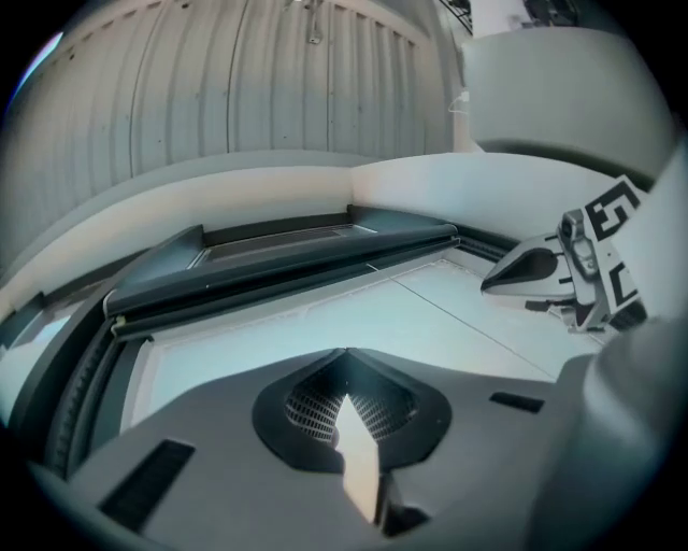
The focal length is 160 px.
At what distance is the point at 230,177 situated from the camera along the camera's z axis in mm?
656

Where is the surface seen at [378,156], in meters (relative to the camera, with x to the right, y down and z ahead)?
(0.308, -1.062, 1.276)

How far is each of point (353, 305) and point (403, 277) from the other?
0.551 feet

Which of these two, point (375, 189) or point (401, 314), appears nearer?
point (401, 314)

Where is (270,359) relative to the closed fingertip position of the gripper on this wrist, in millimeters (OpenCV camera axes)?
(-107, 62, 81)

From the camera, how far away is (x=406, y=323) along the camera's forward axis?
0.252 meters

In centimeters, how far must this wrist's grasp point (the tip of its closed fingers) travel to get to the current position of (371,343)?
12.3

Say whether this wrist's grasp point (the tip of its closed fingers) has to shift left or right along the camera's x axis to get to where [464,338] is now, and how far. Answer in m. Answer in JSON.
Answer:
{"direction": "right", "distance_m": 0.181}

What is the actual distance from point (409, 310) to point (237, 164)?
1.065 metres

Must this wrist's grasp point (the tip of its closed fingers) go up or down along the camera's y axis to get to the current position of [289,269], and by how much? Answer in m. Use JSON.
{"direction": "up", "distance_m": 0.059}

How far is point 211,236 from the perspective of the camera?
0.693 metres

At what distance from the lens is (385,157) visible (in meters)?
1.306

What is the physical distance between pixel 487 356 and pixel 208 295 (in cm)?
39.9

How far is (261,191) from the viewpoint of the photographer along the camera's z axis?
763 millimetres

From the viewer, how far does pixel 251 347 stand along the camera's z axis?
206 millimetres

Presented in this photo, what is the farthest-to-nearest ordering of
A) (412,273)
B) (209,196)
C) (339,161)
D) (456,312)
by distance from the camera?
(339,161)
(209,196)
(412,273)
(456,312)

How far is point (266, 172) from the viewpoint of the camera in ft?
2.412

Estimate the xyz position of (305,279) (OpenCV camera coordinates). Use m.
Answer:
(-0.056, 0.009, 0.229)

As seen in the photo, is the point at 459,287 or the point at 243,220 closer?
the point at 459,287

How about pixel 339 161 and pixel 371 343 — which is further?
pixel 339 161

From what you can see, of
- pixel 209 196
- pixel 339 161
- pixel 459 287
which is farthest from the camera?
pixel 339 161

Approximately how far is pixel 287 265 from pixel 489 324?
361 millimetres

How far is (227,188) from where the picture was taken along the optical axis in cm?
67.0

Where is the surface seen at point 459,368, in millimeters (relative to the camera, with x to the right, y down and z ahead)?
(150, 125, 169)

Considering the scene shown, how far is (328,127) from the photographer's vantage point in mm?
1006

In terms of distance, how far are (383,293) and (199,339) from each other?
350mm

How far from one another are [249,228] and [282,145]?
682 mm
